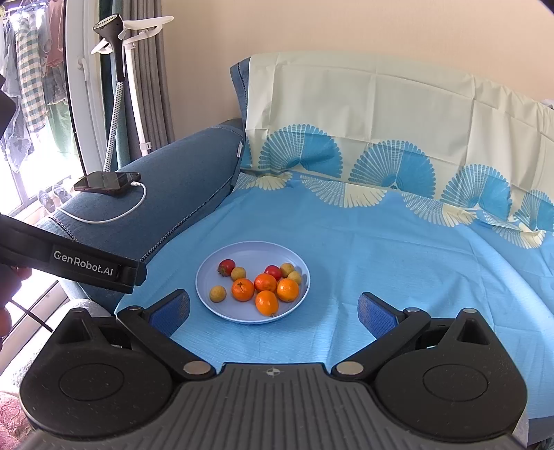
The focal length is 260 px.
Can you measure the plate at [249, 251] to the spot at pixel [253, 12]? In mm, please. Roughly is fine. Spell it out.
Eight hundred forty-four millimetres
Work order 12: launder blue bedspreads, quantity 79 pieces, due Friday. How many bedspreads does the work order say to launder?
79 pieces
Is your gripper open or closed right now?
Your gripper is open, with its two black jaws spread apart.
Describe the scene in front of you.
You are looking down at a bed or couch covered with a light blue cloth, with a round dish of orange, red and yellowish fruit-like items resting on it. A cream cloth with blue and beige fan patterns hangs over the back, and a dark blue padded armrest is on the left. Your black gripper jaws are in the foreground, and hanging laundry can be seen by the bright window at the left.
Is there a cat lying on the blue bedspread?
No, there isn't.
